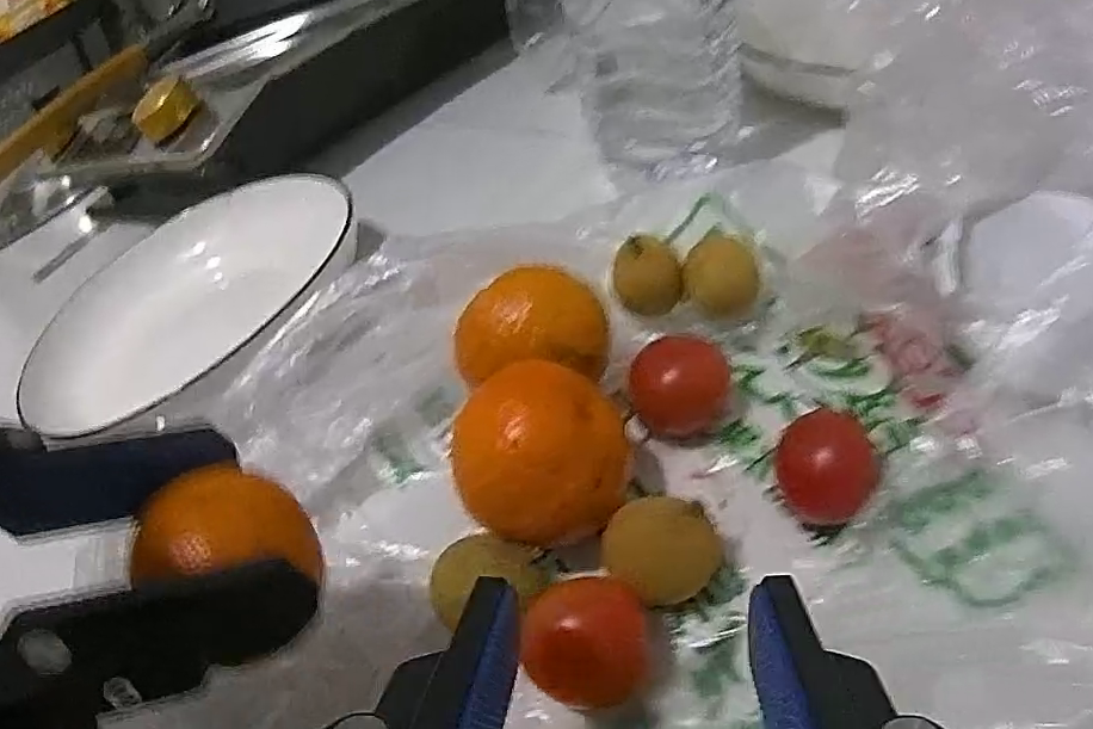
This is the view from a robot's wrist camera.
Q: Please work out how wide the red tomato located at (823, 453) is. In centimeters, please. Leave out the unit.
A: 2.4
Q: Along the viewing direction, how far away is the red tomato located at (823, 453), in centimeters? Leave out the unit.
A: 16.6
